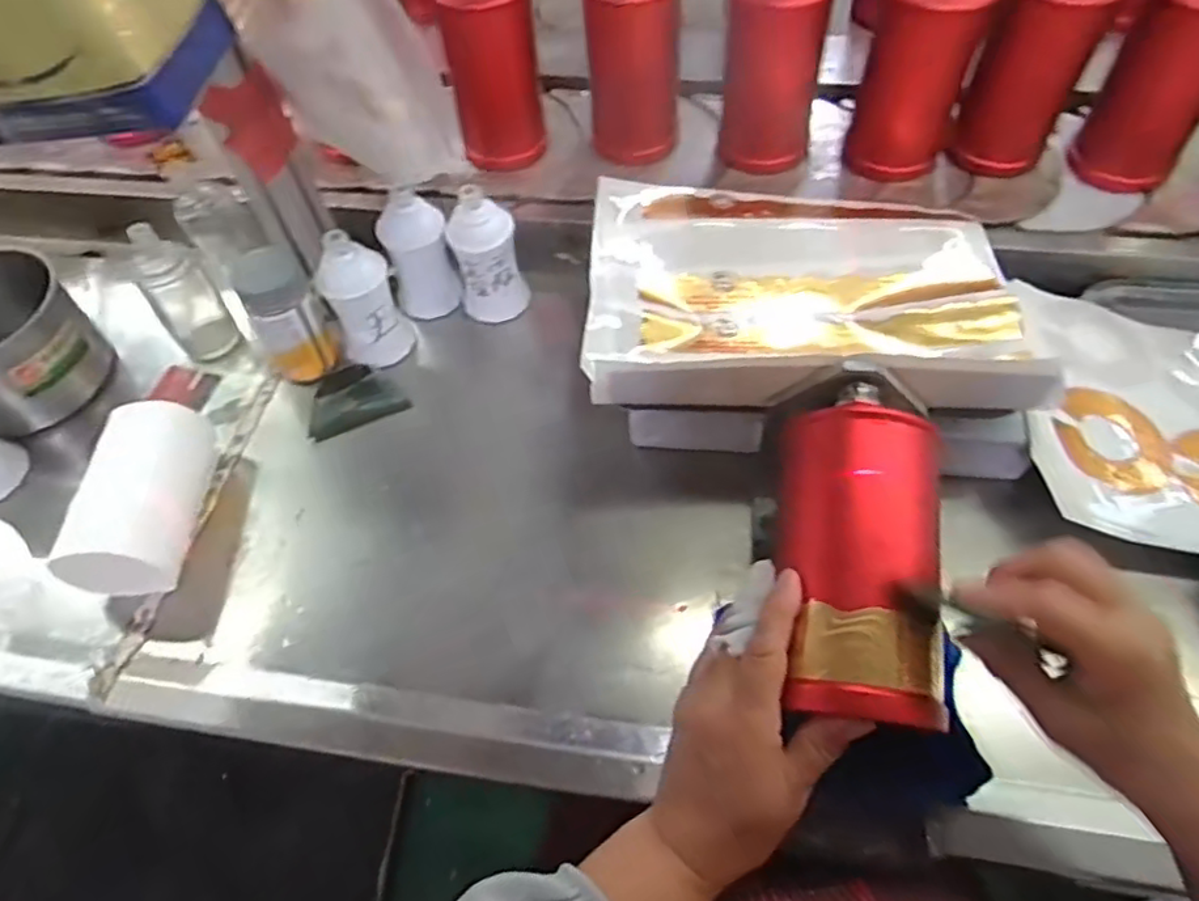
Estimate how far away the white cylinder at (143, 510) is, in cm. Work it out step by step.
Edges: (171, 401), (102, 594)
Real size ≈ 14.9 cm
Size in pixels = √((171 - 102)² + (594 - 401)²) = 205 px
Focal length ≈ 740 px
Distance = focal length · real size / size in pixels = 740 · 14.9 / 205 = 53.8 cm
